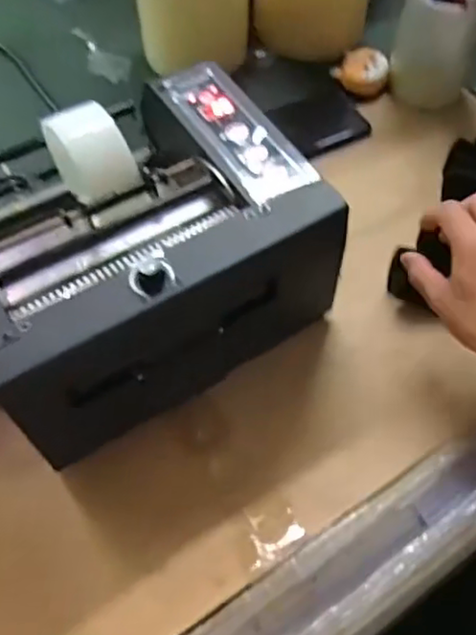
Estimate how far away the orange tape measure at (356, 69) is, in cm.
74.7
